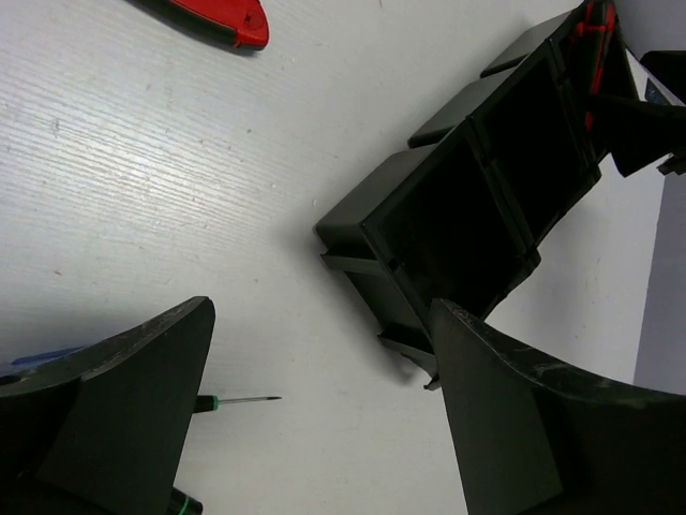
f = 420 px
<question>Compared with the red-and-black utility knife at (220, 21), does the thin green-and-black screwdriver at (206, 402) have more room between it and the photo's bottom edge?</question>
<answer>No.</answer>
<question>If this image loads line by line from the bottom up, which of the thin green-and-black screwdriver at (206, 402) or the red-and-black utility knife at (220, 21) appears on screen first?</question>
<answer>The thin green-and-black screwdriver.</answer>
